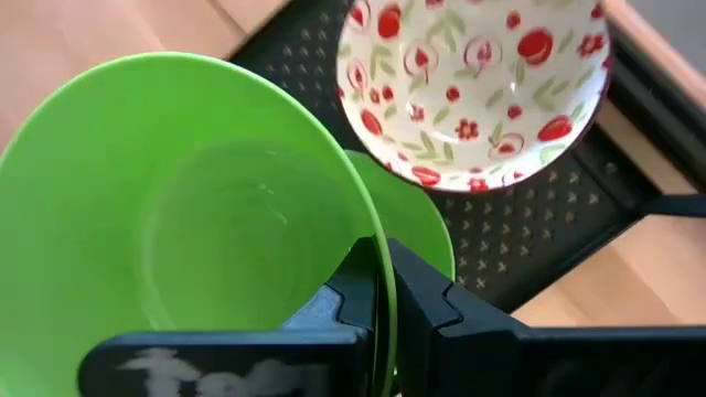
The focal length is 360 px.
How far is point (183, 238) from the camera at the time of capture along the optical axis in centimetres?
14.5

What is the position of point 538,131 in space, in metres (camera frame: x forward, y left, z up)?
(0.174, -0.091, 0.032)

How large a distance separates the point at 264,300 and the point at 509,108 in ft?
0.522

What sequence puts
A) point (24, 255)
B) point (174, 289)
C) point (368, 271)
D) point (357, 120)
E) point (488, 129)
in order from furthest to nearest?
point (488, 129) > point (357, 120) > point (174, 289) > point (24, 255) > point (368, 271)

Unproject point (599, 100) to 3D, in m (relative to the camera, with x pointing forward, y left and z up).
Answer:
(0.151, -0.105, 0.041)

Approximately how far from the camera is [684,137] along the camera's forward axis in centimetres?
18.1

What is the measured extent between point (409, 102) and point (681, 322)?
192 millimetres

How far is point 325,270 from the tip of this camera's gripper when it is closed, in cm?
3.3

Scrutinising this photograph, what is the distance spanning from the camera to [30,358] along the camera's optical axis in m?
0.112

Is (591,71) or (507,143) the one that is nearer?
(591,71)

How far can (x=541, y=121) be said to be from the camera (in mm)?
178

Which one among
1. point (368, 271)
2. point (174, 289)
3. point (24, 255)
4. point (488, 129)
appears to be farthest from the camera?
point (488, 129)

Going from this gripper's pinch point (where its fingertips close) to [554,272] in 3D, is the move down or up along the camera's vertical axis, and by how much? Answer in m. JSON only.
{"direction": "down", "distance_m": 0.025}

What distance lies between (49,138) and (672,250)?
11.32 inches

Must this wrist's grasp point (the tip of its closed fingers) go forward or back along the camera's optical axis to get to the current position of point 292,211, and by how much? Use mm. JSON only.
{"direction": "forward", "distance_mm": 26}

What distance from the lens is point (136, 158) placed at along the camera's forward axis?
0.132 metres

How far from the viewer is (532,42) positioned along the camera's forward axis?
18.5cm

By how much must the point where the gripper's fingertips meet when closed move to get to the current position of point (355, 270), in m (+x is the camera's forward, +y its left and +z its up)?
(-0.027, 0.010, 0.002)

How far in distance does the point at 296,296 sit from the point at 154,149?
0.076 meters

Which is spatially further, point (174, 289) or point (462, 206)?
point (462, 206)

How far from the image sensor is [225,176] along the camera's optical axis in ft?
0.456

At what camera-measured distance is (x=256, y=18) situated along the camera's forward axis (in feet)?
0.792

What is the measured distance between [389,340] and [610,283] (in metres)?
0.184

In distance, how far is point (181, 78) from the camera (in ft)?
0.347

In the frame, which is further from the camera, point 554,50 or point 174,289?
point 554,50

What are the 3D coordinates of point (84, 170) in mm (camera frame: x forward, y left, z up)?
(124, 93, 9)

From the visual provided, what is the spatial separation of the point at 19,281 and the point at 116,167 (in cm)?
4.7
